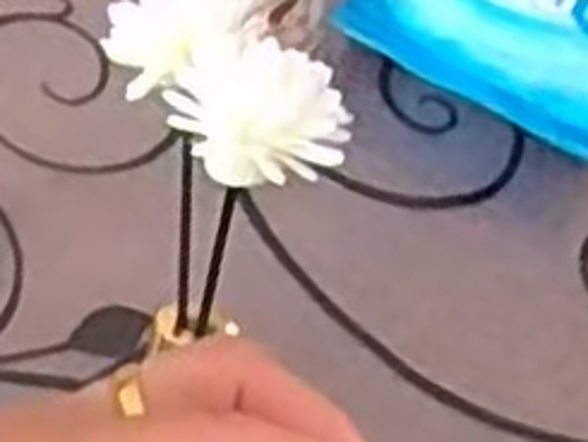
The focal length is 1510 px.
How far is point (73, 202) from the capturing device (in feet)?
1.717

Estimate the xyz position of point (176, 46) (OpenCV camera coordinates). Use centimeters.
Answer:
(-3.0, -4.4, 38.0)

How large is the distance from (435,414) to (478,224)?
0.238 feet

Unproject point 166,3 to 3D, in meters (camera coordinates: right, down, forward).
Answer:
(-0.032, -0.056, 0.386)

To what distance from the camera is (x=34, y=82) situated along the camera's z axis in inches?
21.41

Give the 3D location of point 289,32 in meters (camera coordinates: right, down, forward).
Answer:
(-0.002, -0.063, 0.502)

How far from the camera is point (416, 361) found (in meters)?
0.497

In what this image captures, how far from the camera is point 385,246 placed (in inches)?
20.36

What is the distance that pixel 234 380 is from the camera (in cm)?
25.7

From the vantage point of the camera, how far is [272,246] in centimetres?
51.0

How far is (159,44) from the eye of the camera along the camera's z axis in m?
0.382

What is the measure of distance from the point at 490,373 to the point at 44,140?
17.5 cm

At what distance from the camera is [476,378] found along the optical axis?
495mm

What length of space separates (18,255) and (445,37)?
0.532 ft

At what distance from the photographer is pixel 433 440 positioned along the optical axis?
0.486 metres
